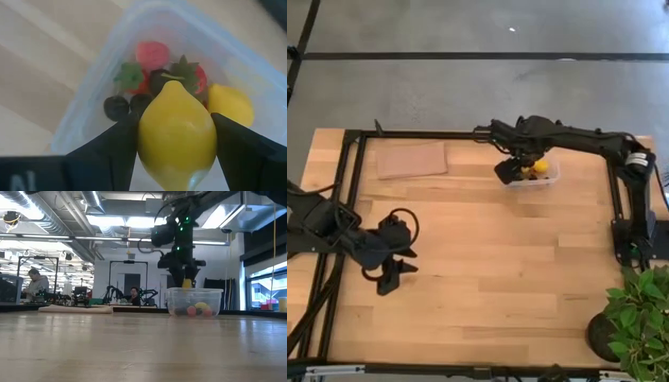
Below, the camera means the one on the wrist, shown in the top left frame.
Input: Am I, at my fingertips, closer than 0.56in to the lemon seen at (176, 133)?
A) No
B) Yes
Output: A) No
